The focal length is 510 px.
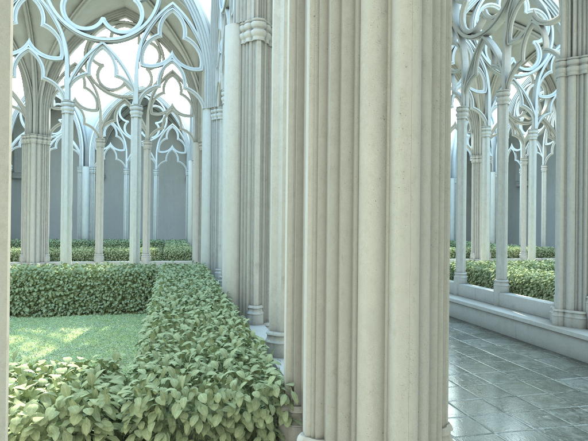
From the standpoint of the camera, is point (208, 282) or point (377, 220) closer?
point (377, 220)

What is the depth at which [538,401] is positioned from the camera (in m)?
5.06

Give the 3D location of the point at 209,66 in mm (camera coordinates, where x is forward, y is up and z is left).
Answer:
(10377, 3142, 1714)

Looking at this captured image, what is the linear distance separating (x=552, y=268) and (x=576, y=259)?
4.65 meters

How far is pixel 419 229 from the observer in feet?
6.85

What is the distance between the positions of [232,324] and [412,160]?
2414 mm

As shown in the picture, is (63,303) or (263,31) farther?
(63,303)

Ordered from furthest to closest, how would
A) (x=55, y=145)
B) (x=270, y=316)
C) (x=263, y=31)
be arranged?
(x=55, y=145) > (x=263, y=31) > (x=270, y=316)

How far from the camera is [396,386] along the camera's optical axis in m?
2.06

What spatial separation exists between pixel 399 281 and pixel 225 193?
13.6 ft

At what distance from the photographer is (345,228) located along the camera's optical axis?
86.5 inches

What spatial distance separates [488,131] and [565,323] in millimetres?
6139

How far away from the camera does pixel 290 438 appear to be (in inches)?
103

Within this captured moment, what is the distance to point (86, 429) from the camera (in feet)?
7.69

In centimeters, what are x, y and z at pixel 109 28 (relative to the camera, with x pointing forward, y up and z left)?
(1000, 376, 361)

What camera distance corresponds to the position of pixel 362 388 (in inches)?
84.3

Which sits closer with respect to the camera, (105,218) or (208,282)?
(208,282)

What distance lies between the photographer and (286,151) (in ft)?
8.85

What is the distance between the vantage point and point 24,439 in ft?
7.59

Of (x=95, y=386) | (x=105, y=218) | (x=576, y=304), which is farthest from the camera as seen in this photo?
(x=105, y=218)

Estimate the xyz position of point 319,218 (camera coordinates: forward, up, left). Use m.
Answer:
(2.25, 0.01, -0.11)

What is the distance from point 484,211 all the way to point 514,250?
6.85 m

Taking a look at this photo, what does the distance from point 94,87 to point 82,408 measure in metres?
13.7
